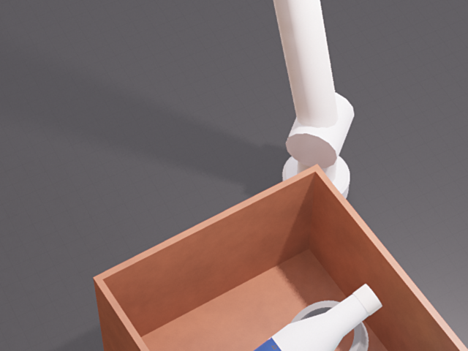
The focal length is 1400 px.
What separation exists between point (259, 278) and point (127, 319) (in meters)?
0.272

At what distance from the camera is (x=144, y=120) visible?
1908 millimetres

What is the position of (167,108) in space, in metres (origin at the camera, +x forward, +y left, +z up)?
(1.920, 0.091, 0.092)

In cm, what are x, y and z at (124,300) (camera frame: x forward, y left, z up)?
(162.1, 12.6, -14.5)

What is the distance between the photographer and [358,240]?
1.624 metres

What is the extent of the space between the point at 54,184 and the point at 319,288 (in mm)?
378

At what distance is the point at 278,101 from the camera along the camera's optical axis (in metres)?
1.928

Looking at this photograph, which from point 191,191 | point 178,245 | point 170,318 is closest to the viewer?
point 178,245

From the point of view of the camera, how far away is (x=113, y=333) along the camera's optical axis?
159.7 centimetres

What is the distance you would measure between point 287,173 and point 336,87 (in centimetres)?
19.2

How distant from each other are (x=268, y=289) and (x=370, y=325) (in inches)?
5.32

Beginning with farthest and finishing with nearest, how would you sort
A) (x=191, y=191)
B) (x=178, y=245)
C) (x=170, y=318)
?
(x=191, y=191) → (x=170, y=318) → (x=178, y=245)

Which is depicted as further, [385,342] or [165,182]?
[165,182]

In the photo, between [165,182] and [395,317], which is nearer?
[395,317]

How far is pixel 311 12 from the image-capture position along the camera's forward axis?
155.7 centimetres

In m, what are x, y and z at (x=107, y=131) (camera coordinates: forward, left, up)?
(1.896, 0.172, 0.060)

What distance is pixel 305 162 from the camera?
5.712ft

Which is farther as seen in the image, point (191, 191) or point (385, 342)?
point (191, 191)

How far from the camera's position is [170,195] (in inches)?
72.21

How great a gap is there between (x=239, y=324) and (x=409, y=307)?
0.780 ft

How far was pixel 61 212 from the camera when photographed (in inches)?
71.57

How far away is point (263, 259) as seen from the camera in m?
1.737

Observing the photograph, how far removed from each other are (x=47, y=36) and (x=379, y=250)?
0.659 meters
